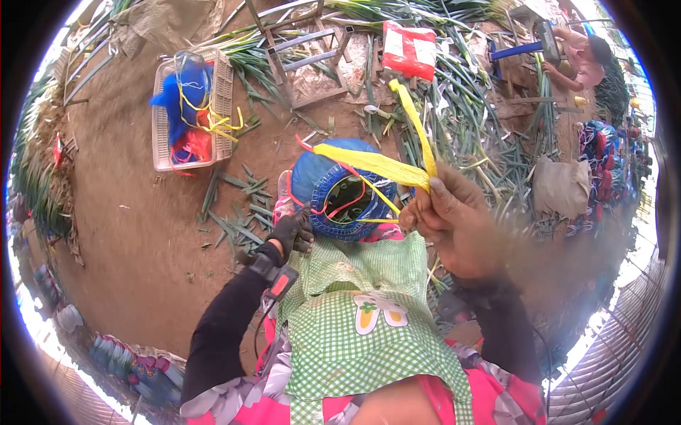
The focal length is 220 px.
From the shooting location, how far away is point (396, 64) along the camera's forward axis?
784 millimetres

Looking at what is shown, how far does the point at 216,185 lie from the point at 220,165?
0.12m

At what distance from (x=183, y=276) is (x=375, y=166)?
161.4 cm

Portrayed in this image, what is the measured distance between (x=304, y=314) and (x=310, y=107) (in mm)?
1047

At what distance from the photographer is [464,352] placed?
22.4 cm

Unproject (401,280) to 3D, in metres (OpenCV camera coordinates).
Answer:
(0.147, 0.164, 0.490)

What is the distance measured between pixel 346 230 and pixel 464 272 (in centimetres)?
38.1

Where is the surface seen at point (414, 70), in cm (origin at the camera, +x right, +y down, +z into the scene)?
(34.2, -64.6, 80.7)

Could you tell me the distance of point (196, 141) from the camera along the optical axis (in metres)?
0.90

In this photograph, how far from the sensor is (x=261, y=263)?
13.93 inches

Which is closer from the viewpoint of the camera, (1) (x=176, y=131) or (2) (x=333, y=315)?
(2) (x=333, y=315)

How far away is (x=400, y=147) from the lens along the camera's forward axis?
1154 millimetres

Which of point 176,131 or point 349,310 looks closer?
point 349,310

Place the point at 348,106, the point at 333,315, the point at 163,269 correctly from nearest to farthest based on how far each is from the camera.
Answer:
the point at 333,315 < the point at 348,106 < the point at 163,269

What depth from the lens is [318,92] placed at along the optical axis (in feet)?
3.34

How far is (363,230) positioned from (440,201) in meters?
0.41

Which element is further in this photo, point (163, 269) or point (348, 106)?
point (163, 269)

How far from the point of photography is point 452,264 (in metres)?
0.19

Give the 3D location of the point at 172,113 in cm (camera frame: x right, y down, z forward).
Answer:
(-87.3, -50.9, 80.0)

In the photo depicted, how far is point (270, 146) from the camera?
108.1cm

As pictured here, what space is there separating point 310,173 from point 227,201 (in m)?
0.87

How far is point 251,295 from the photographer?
326mm

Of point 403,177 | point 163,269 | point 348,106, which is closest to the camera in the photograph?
point 403,177
